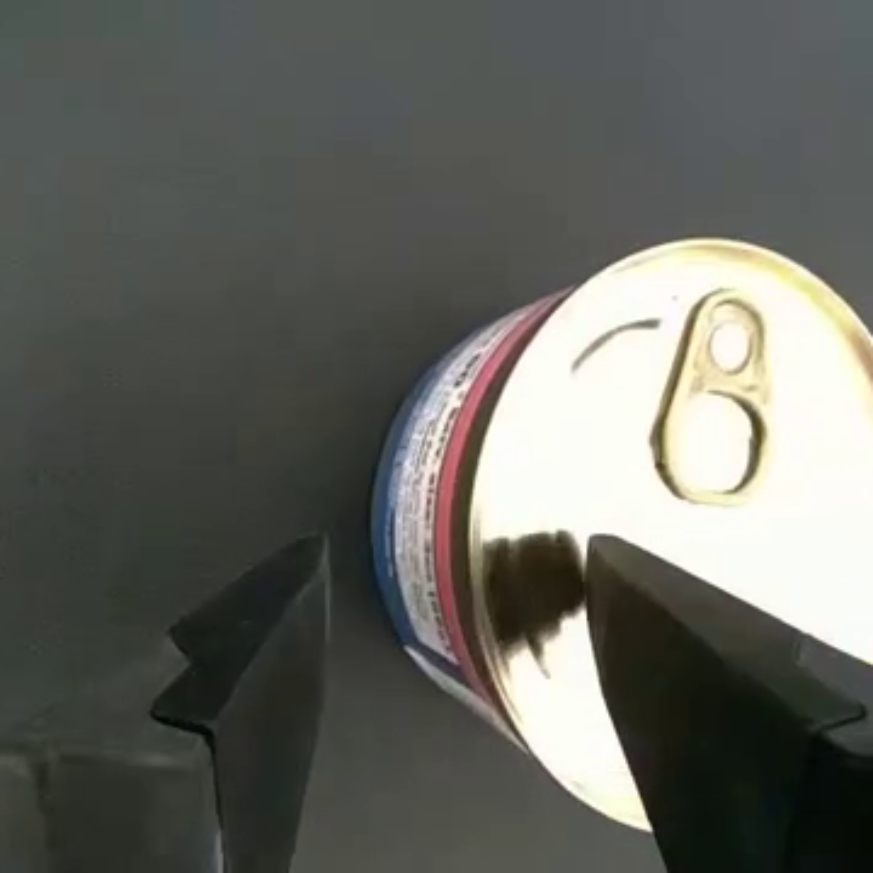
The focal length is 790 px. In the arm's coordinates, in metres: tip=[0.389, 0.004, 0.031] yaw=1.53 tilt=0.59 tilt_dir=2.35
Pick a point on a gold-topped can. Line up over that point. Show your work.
Gold-topped can: pixel (663, 525)
Where the gripper would land: (452, 580)
Gap right in the picture: about 0.029 m
Gap up in the picture: about 0.007 m
Picture right, in the arm's axes = (cos(yaw), sin(yaw)) = (cos(1.53), sin(1.53)) = (0.041, 0.999)
Picture up, in the arm's axes = (-sin(yaw), cos(yaw)) = (-0.999, 0.041)
Move = gap right * picture right + gap up * picture up = 0.029 * (0.041, 0.999) + 0.007 * (-0.999, 0.041) = (-0.006, 0.029) m
Goal = tip + move = (0.389, 0.004) + (-0.006, 0.029) = (0.383, 0.033) m
Length of the move = sqrt((-0.006)^2 + 0.029^2) = 0.030 m
Lined up before the move (within 0.02 m)? 0.030 >= 0.02, so no
